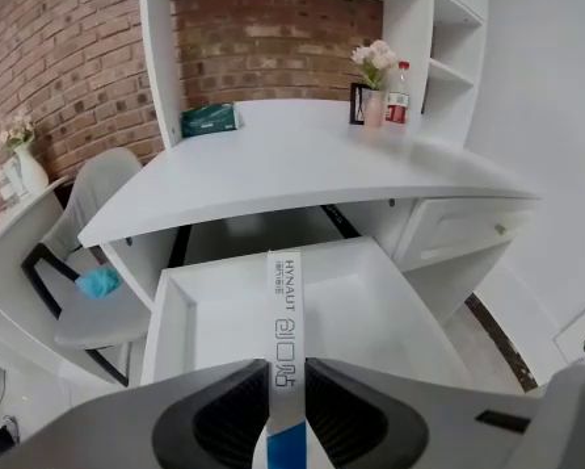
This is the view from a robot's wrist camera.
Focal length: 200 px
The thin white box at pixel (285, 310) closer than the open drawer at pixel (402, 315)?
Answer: yes
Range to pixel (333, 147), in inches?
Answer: around 13.3 in
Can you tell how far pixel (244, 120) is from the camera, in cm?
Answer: around 62.8 cm
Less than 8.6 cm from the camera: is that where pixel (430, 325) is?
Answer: no
